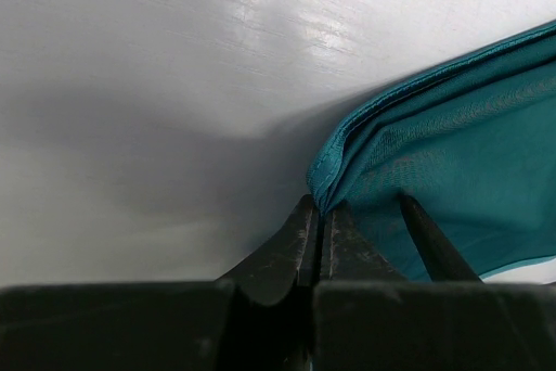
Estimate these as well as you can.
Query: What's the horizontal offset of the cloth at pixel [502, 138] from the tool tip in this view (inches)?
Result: About 3.2 inches to the right, I think.
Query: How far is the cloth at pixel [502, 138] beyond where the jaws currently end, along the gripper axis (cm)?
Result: About 5.0 centimetres along the axis.
